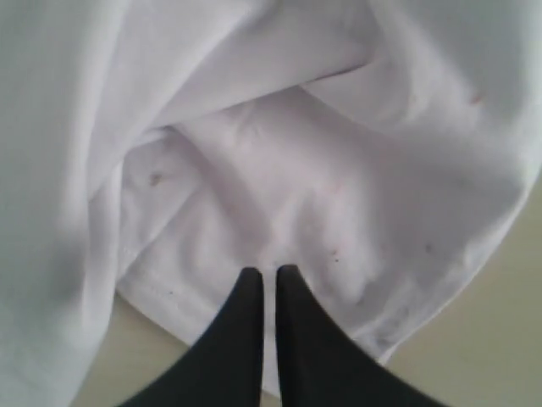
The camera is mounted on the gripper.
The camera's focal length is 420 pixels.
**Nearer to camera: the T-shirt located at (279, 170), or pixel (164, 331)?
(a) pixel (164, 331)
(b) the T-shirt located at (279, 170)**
(b)

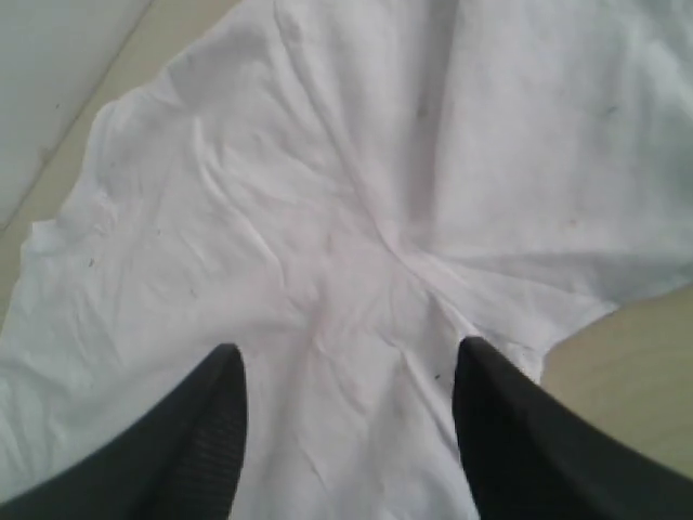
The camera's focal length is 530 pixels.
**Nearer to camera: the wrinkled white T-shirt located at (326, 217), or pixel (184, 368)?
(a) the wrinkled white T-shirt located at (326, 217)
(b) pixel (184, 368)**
(a)

